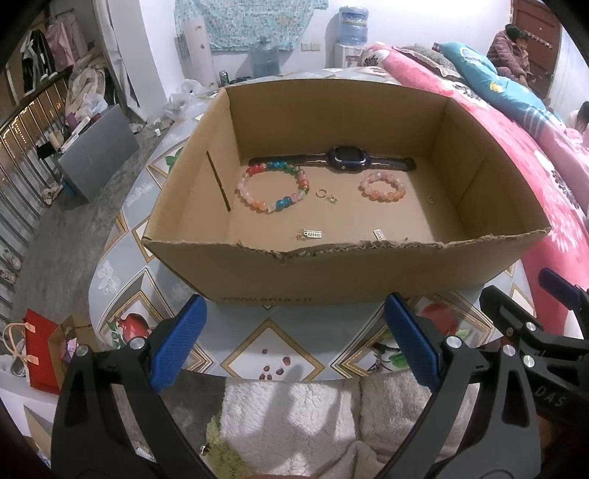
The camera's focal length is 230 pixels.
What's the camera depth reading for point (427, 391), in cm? 15.3 cm from the camera.
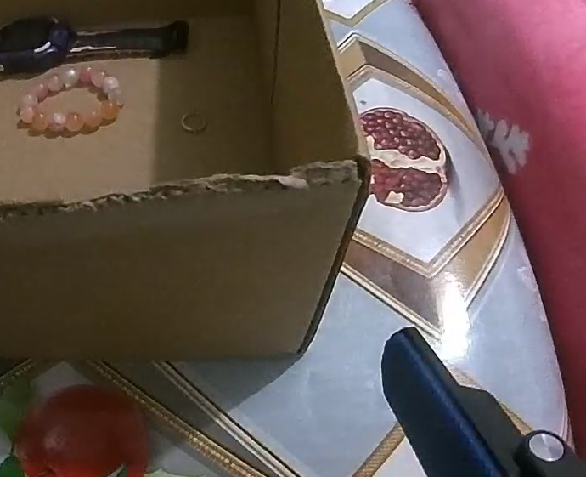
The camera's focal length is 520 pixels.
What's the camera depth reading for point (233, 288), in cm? 13.8 cm from the camera.
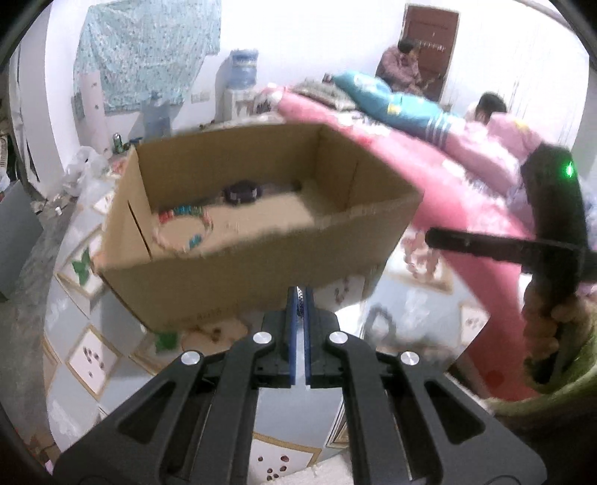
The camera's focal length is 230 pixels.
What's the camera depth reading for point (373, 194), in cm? 29.5 cm from the camera.
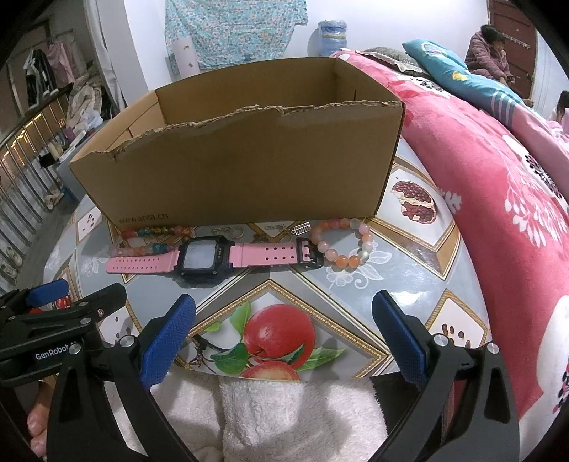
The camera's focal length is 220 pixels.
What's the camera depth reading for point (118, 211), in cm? 19.0 cm from the camera.
